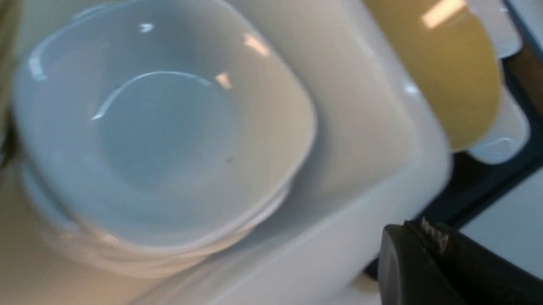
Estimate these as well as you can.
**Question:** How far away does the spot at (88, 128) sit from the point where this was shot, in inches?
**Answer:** 6.8

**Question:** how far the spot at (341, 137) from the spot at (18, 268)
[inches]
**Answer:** 6.9

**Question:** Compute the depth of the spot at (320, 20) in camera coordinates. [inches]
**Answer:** 7.7

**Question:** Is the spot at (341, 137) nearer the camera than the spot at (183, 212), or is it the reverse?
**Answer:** spot at (183, 212)

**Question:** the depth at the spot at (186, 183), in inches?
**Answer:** 7.3

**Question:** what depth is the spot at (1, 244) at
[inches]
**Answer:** 7.3

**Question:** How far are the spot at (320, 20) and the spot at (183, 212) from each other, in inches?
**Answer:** 4.6

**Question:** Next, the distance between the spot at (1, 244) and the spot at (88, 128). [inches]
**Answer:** 3.0

